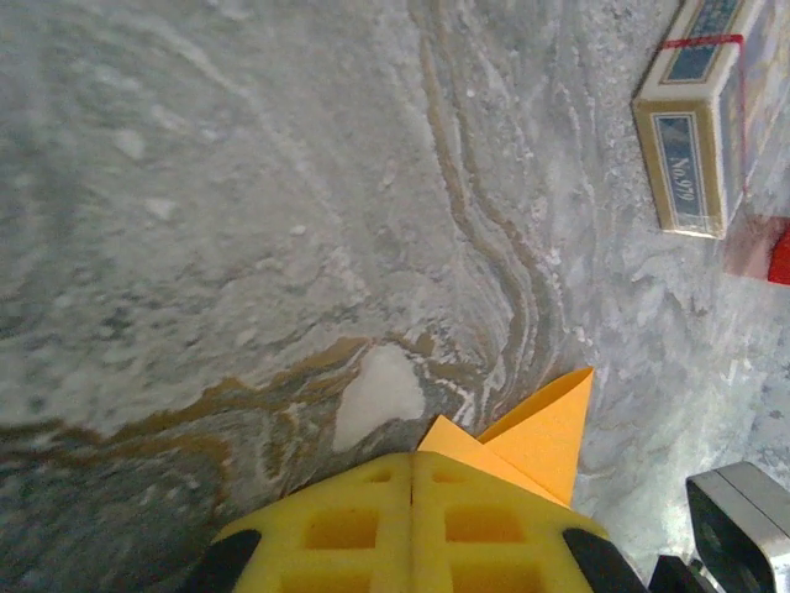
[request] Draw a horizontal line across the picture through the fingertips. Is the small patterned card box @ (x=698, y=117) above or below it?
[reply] Above
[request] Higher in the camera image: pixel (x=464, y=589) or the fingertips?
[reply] The fingertips
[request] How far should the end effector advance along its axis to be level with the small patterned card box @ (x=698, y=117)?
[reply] 5.8 centimeters
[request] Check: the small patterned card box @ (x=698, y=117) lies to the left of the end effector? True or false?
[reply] False
